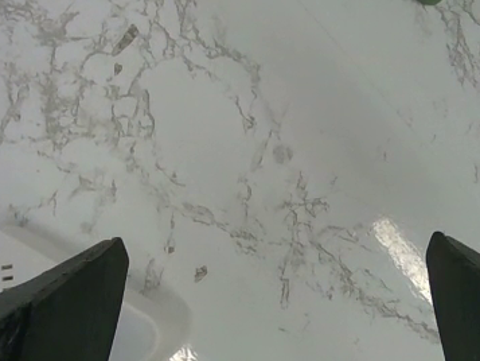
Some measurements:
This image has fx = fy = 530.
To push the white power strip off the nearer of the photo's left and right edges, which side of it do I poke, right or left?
right

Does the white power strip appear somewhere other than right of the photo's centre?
yes

